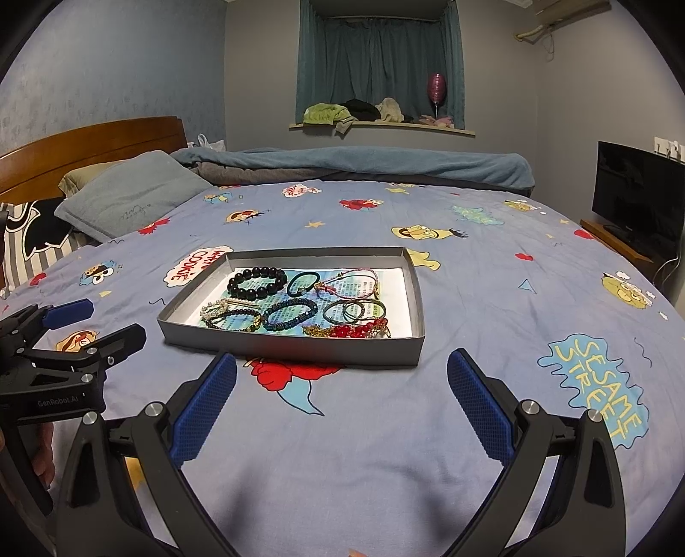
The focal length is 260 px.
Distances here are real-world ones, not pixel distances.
Question: Pixel (528, 210) is how far from pixel (360, 174)? No need to be exact. Don't use digits.
Answer: Seven hundred nine millimetres.

Question: Pixel (442, 453) is how far from pixel (248, 253)? No need to be exact. Don't use digits.
Answer: Three hundred eighty-two millimetres.

Question: Pixel (320, 289) is how far from pixel (275, 121)? No need to be exact. Don't use digits.
Answer: Two thousand two hundred fifty-eight millimetres.

Question: What's the range from the camera to pixel (123, 370)? No need to be exact. Don't use digits.
Answer: Two hundred seventeen millimetres.

Question: From this vantage point, how far off is pixel (248, 253)? No need to be exact. Don't use digits.
Answer: Four hundred eleven millimetres.

Question: In this picture, how far from the camera is pixel (320, 289)? No need to be exact. Don't use digits.
Answer: Three hundred fifty-four millimetres.

Question: i need the depth for pixel (275, 121)
No need to be exact. Don't use digits.
Answer: Two thousand eight millimetres.

